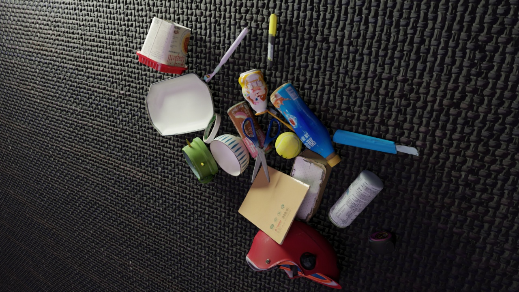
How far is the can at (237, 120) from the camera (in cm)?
96.0
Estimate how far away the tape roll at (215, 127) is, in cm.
101.6
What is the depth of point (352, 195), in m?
0.831
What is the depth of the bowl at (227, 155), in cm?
99.4
